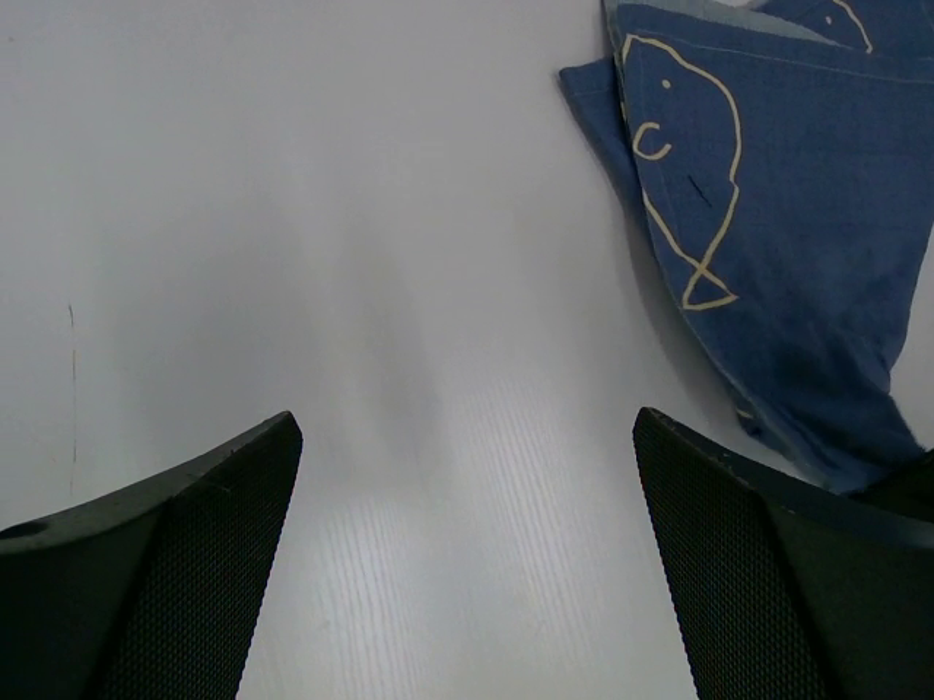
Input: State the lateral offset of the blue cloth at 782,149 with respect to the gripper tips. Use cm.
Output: right 24.5 cm
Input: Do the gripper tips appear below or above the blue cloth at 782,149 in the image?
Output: below
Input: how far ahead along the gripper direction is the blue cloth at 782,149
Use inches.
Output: 12.1 in
